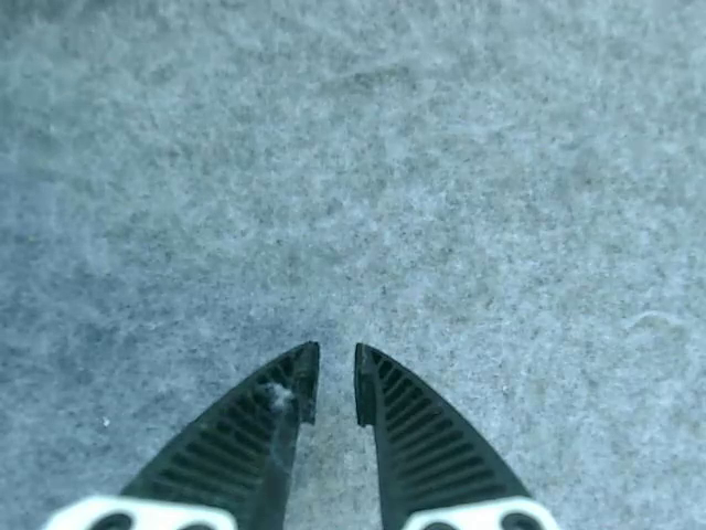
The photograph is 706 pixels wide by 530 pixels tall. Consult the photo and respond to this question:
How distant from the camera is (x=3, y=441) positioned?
13.7 cm

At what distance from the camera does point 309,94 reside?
16.7 centimetres

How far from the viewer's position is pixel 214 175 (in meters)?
0.157

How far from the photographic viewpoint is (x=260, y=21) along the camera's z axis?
0.167 metres

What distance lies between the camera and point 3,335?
0.141m
